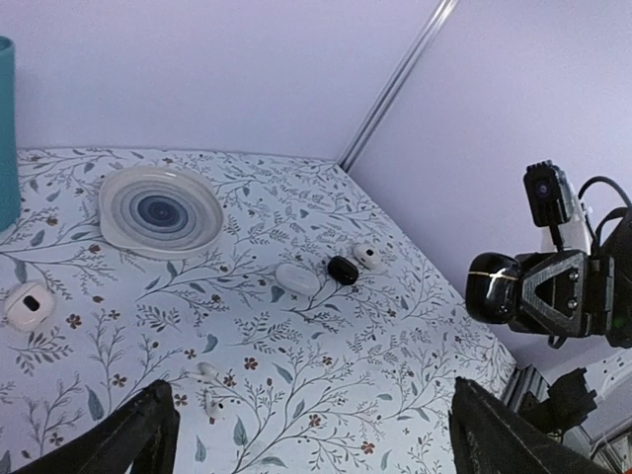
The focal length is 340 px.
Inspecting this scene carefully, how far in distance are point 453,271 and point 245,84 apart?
63.2 cm

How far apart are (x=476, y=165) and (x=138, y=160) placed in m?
0.708

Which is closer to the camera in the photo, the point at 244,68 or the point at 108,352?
the point at 108,352

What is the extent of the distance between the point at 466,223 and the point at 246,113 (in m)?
0.553

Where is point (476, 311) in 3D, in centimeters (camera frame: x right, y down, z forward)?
(9.7, 4.7, 18.0)

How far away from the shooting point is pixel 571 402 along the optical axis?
384mm

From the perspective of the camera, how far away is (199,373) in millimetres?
311

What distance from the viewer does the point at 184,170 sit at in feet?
1.838

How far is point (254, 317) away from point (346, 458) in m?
0.203

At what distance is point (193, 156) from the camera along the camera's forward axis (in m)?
0.610

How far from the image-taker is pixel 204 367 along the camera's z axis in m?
0.315

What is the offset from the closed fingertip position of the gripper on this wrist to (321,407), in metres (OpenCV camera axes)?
(0.009, 0.149, 0.257)

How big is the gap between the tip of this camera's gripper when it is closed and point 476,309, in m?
0.129

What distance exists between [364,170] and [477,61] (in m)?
0.430

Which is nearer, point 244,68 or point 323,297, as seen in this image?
point 323,297

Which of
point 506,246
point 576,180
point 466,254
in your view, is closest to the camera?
point 576,180

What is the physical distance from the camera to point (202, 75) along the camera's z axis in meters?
0.522

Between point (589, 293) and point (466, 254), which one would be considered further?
point (466, 254)

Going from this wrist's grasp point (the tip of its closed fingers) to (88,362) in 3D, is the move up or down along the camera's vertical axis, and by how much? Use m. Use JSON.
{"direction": "down", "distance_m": 0.073}

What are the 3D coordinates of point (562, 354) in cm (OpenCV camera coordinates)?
(57.5, 28.1, 59.5)

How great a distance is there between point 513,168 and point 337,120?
0.444 meters

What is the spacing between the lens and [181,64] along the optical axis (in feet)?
1.579

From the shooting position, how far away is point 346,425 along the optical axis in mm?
346

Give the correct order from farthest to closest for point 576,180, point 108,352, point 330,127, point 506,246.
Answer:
point 330,127 → point 506,246 → point 576,180 → point 108,352

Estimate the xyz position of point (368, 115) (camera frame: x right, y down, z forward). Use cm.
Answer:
(15.3, -32.0, 87.6)

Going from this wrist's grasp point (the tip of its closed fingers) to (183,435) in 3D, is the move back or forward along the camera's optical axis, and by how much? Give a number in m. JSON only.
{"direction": "forward", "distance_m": 0.162}

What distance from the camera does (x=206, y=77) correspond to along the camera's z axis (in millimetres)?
530
